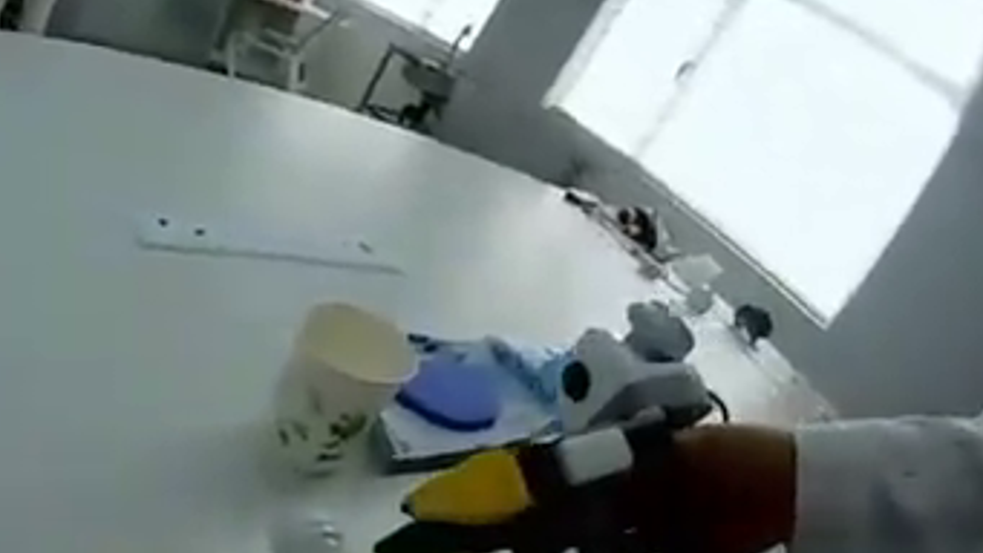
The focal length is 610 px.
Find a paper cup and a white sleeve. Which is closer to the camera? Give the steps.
Paper cup: at (338, 378), depth ≈ 29.7 cm
White sleeve: at (900, 499), depth ≈ 23.0 cm
Comparison: 23.0 < 29.7
Closer: white sleeve
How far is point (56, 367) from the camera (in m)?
0.299
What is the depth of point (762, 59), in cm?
211.4
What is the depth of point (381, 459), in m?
0.384
